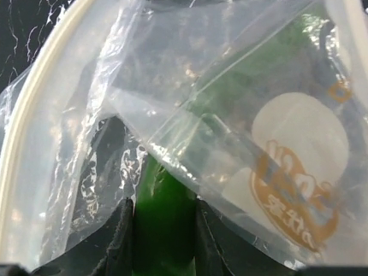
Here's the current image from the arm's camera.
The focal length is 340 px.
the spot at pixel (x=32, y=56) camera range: 38 cm
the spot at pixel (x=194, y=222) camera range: 13 cm
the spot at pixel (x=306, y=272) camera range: 3 cm
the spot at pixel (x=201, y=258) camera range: 10 cm
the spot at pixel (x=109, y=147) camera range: 30 cm
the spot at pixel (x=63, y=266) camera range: 7 cm
